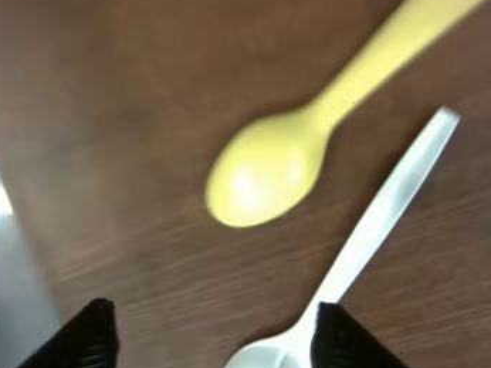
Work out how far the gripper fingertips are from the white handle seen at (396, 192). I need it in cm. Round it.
The white handle seen at (396, 192) is 11 cm away.
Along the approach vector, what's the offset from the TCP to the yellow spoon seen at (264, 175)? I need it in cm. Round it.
8 cm more.
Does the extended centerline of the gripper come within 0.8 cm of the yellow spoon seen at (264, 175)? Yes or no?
no
